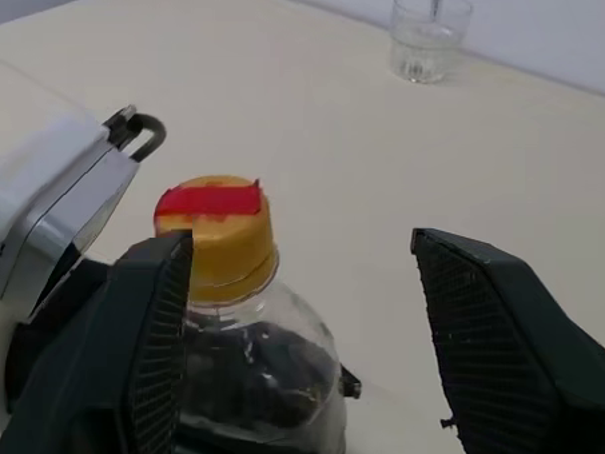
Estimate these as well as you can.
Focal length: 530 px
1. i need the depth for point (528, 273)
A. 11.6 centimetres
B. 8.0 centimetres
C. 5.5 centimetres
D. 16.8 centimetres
B. 8.0 centimetres
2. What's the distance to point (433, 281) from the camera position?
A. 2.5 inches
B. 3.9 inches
B. 3.9 inches
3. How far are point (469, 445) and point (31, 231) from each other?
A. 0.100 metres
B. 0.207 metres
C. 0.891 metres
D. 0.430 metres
A. 0.100 metres
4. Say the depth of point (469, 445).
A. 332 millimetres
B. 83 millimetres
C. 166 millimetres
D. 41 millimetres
B. 83 millimetres
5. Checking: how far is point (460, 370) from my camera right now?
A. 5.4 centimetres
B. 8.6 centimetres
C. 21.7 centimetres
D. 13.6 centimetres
B. 8.6 centimetres
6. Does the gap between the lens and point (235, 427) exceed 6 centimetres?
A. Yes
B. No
A. Yes
